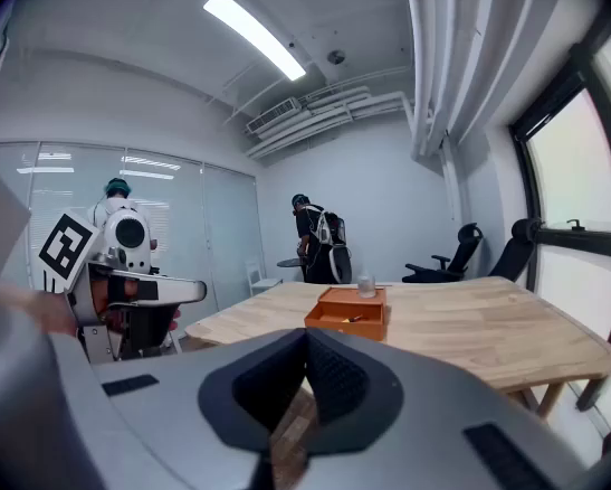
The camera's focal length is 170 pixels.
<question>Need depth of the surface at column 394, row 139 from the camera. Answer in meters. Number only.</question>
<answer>2.05</answer>
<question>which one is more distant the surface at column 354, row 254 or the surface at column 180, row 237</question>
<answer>surface at column 354, row 254</answer>
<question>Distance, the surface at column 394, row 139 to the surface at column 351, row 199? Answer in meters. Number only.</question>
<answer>1.12</answer>
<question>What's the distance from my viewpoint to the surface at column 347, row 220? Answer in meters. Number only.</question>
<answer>2.49</answer>
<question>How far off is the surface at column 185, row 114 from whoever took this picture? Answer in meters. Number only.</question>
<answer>1.84</answer>
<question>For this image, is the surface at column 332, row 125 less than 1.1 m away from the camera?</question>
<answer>No.</answer>
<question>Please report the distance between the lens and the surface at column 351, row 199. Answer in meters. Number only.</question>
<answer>2.44</answer>
